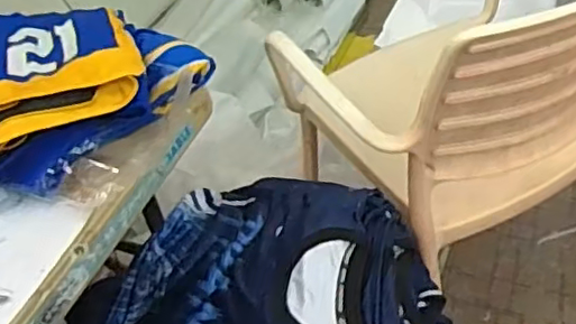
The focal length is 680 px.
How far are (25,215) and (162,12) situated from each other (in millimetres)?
1167

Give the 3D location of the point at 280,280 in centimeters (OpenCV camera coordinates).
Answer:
(-0.8, 13.8, 81.4)

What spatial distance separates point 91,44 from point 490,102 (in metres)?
0.489

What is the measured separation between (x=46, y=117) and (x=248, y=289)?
0.320m

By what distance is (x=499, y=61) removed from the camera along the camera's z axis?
0.778m

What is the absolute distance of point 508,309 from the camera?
52.91 inches

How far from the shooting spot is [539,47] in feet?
2.560

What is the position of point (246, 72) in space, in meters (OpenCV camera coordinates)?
(-0.100, -0.223, 1.654)

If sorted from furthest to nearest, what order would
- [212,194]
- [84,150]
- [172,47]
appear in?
[212,194] > [172,47] > [84,150]

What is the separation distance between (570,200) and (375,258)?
862 mm

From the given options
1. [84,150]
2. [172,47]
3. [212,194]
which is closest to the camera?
[84,150]

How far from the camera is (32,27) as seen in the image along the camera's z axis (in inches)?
31.54

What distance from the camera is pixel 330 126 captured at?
118.1cm

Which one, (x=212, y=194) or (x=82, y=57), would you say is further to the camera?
(x=212, y=194)

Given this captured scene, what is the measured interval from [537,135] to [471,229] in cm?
17.9

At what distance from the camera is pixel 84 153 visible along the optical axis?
0.730 meters

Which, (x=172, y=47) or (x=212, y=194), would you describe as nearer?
(x=172, y=47)

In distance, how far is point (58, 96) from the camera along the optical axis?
69.3 centimetres

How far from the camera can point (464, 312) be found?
1353 mm

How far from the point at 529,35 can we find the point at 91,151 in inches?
19.88

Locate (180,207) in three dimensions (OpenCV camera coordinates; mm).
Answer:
(-157, 65, 1011)

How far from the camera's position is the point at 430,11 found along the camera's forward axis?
2.049 metres
